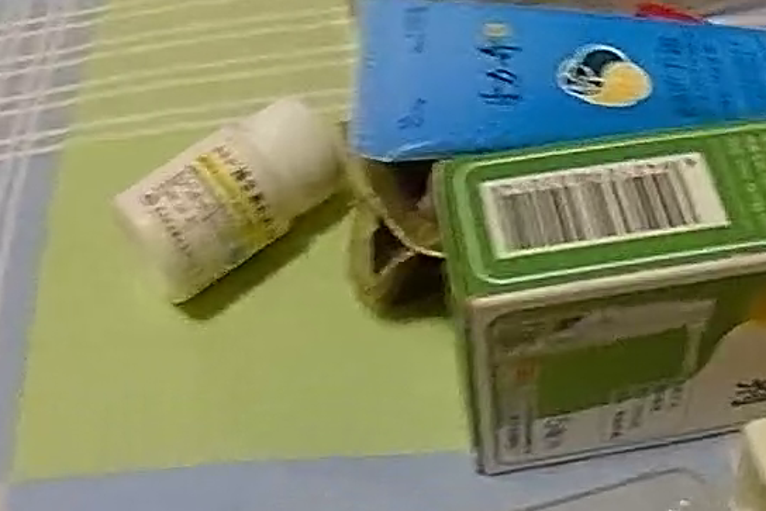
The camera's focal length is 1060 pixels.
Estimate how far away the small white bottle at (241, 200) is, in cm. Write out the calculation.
Real span ~ 2.6 cm
Opposite edges: (202, 140), (269, 241)
Apparent span = sqrt((269 - 202)**2 + (241 - 140)**2) = 121 px
Distance = focal length * real span / apparent span = 1060 * 2.6 / 121 = 22.8 cm
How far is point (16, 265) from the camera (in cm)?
23.8
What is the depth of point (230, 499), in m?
0.204
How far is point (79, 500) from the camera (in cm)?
20.5
